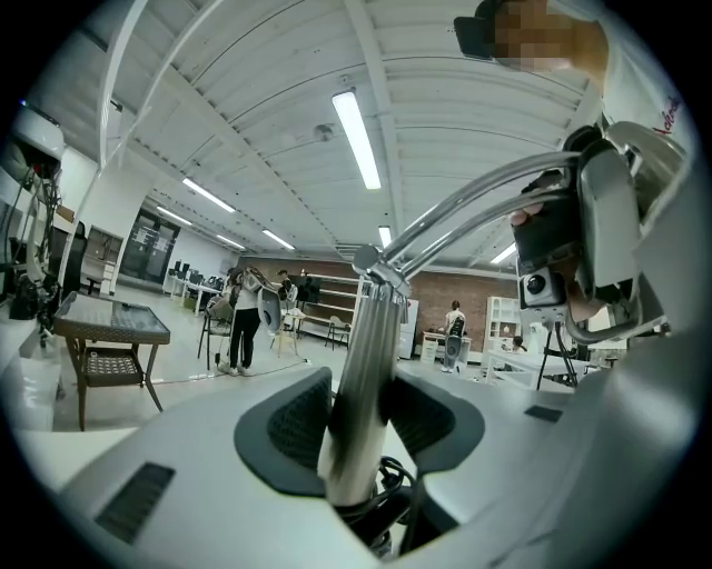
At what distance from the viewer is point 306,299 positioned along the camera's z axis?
14.047 feet

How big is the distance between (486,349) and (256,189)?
650.4cm

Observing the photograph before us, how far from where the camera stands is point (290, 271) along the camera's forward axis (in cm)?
497.0

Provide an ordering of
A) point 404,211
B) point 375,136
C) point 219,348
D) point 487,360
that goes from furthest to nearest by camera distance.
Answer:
point 487,360 > point 404,211 > point 219,348 > point 375,136

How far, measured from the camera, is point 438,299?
4360mm

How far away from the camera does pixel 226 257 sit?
480.2 cm

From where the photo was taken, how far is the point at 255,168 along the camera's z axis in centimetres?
198.7

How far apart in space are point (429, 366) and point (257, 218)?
18.703ft

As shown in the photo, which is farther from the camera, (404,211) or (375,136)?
(404,211)

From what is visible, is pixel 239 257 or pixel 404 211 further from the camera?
pixel 239 257

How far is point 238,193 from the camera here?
2910 mm

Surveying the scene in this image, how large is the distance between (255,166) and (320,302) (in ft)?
12.19

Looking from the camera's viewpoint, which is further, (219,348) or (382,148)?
(219,348)

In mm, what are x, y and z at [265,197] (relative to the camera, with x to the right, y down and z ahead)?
(-1819, -1738, 3006)

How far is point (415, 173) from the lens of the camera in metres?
1.95

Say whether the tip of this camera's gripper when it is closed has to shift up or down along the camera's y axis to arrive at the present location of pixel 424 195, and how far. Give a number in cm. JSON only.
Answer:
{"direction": "up", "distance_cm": 139.2}

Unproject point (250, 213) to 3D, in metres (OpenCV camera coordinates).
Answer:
(-2.648, -1.745, 3.754)

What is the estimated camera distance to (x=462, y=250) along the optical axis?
3812 mm

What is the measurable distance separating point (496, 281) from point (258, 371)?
5.89 m

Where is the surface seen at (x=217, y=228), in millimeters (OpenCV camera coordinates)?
(-4197, -1643, 4206)

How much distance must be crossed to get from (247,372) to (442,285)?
4.77 metres

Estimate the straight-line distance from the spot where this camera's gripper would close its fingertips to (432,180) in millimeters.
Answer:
2599

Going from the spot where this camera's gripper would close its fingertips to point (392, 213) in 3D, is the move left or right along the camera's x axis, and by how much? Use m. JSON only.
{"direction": "right", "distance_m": 0.713}

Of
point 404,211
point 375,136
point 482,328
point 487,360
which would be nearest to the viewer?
point 375,136

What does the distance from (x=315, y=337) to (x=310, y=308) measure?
2.814 ft

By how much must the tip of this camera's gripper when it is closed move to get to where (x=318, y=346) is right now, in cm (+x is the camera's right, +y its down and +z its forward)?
(-81.8, 143.7, 356.4)

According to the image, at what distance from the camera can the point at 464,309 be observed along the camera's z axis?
4.12m
